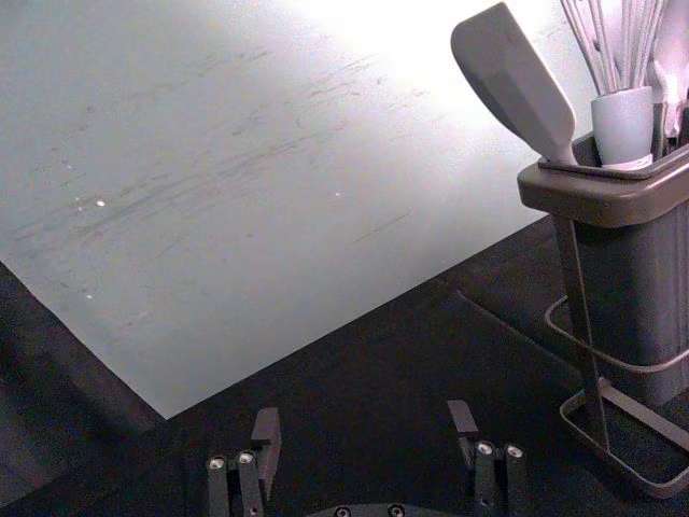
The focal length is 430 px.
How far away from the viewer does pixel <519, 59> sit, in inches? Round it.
7
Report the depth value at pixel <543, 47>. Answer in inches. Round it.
31
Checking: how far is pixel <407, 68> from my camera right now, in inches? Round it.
28
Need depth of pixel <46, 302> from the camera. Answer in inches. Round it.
25
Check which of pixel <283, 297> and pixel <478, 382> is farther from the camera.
pixel <283, 297>
